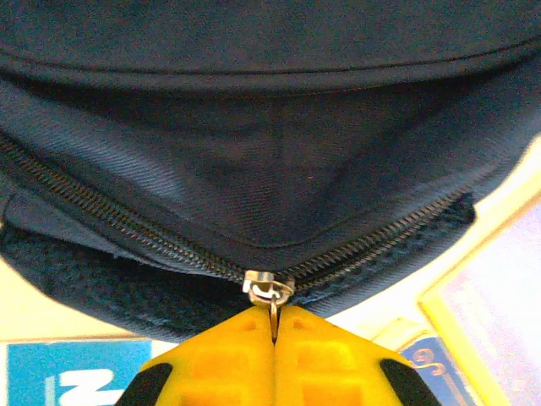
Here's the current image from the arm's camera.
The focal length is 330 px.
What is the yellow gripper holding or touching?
The zipper's metal pull.
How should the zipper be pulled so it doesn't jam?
Pull it slowly along the line of the teeth, keeping loose fabric out of the way.
Depth reading at the surface at (284, 350)?
6.7cm
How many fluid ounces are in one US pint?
16 fluid ounces.
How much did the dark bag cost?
The photo can't show that.
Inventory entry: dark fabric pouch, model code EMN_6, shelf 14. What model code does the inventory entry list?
The entry lists model code EMN_6.
